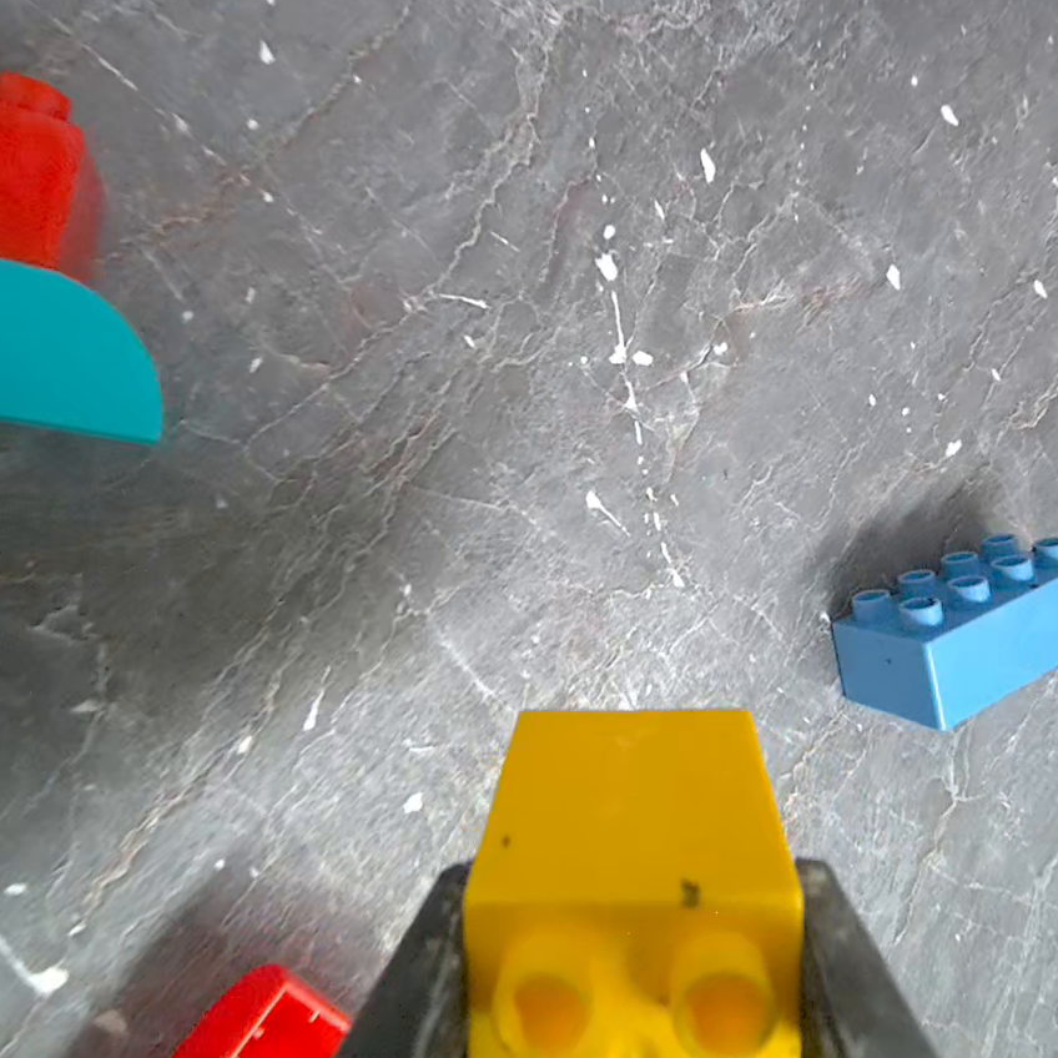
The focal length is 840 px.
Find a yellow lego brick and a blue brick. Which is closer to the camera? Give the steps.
Yellow lego brick: at (634, 905), depth ≈ 7.0 cm
Blue brick: at (976, 624), depth ≈ 19.0 cm
Compare the depths: 7.0 < 19.0
Answer: yellow lego brick
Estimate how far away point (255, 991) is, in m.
0.135
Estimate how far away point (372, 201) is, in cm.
16.3
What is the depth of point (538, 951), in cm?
6.9
